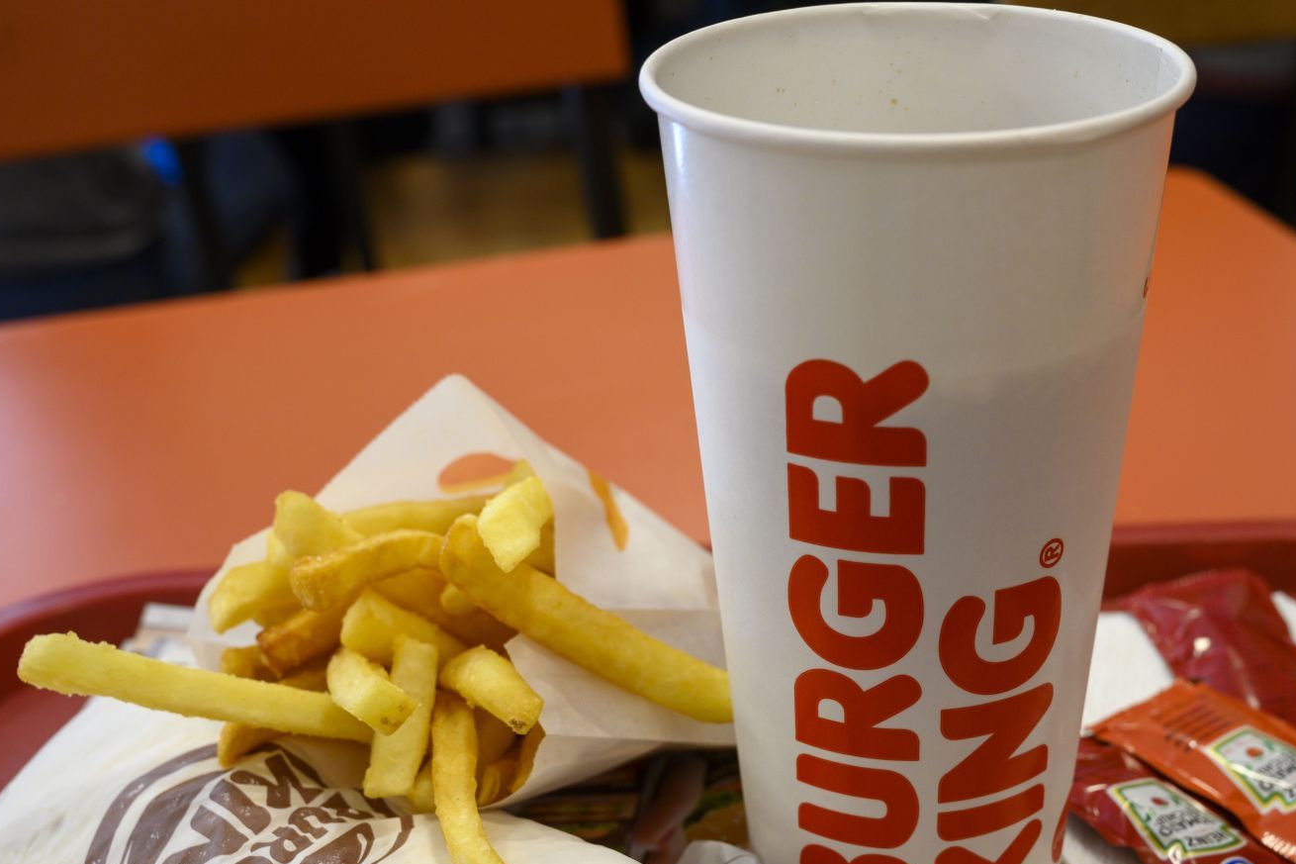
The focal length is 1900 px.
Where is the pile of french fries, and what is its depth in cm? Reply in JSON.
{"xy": [405, 658], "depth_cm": 39.5}
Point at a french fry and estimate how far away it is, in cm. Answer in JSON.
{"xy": [181, 687], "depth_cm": 38.3}
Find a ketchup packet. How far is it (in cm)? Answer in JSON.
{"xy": [1286, 788], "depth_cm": 44.9}
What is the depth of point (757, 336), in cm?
34.1
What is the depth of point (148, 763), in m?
0.42
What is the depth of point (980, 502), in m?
0.35
